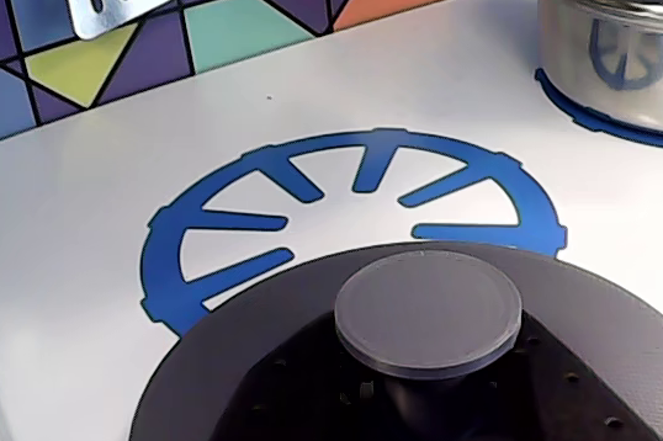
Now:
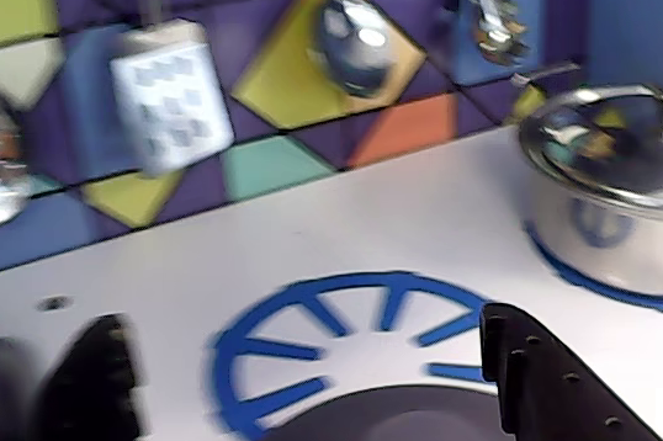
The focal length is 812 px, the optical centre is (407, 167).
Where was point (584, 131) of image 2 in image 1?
out of view
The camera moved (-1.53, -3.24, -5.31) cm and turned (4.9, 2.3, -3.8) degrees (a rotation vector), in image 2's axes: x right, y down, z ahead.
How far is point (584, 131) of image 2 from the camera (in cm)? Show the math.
In image 1: out of view, so can't triangulate
Depth ≈ 34.6 cm
